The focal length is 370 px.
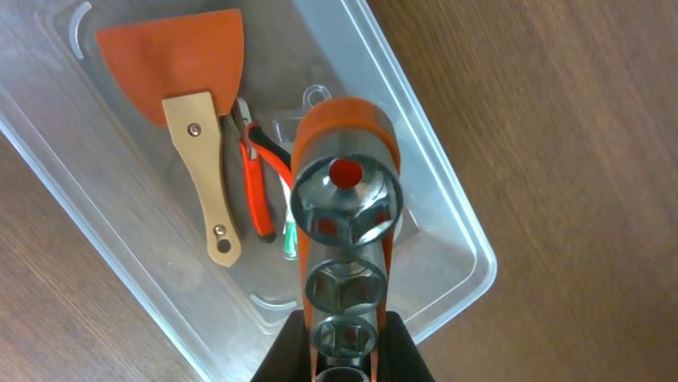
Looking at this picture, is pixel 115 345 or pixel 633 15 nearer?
pixel 115 345

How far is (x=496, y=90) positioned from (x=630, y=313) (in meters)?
0.275

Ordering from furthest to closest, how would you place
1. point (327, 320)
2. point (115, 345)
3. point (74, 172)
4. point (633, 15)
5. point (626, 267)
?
point (626, 267) > point (633, 15) > point (115, 345) > point (74, 172) > point (327, 320)

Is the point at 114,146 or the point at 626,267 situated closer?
the point at 114,146

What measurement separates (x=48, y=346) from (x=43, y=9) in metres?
0.253

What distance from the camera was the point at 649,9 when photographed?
33.4 centimetres

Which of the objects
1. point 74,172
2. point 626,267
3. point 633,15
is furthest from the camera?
point 626,267

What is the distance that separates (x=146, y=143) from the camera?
0.282 m

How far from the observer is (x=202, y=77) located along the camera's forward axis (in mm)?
265

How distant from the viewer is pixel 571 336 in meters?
0.372

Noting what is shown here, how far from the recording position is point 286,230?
307 millimetres

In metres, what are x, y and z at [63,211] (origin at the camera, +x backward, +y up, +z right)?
(-0.279, -0.015, -0.207)

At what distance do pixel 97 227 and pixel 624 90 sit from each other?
470 mm

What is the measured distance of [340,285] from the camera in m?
0.067

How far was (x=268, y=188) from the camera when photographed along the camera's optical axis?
0.301 m

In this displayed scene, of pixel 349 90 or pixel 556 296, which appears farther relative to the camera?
pixel 556 296

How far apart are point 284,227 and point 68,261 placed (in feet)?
0.548

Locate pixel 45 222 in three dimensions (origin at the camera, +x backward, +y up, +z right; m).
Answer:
(-0.279, -0.024, -0.220)

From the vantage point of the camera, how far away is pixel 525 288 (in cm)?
35.4

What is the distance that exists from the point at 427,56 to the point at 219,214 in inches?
8.23

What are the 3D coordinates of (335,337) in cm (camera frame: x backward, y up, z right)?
(-6.8, -2.7, -0.1)

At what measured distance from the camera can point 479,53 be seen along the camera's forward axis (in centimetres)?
31.4
